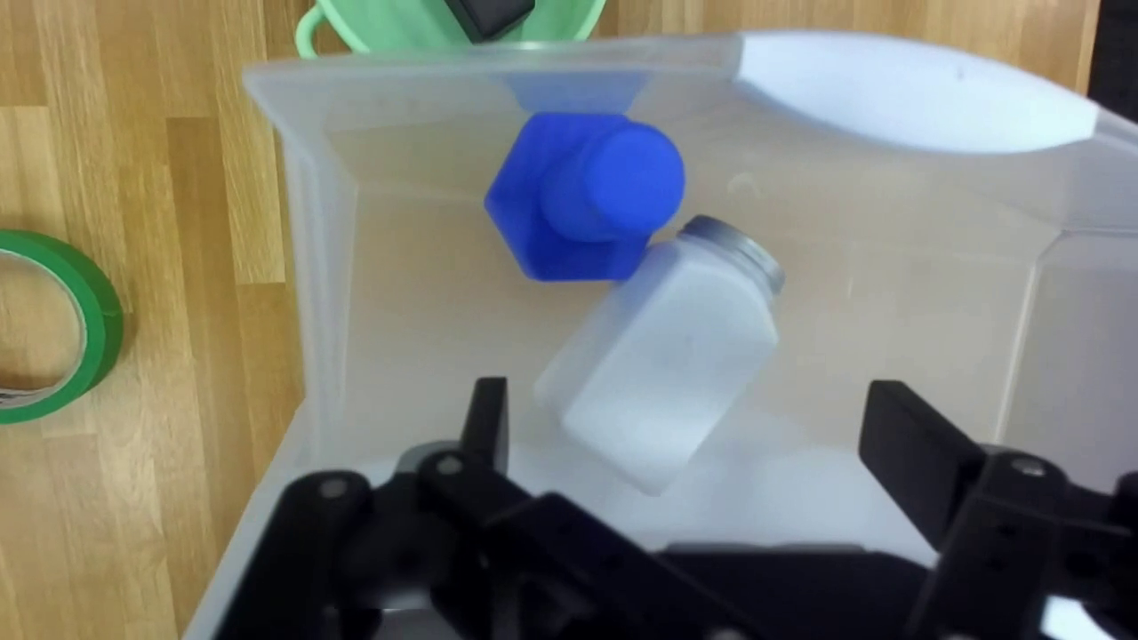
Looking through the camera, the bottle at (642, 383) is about 15.6 centimeters away.
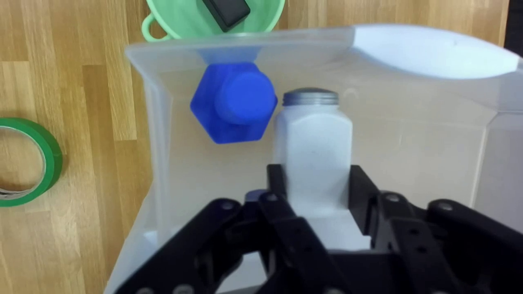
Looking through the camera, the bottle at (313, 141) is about 15.3 centimeters away.
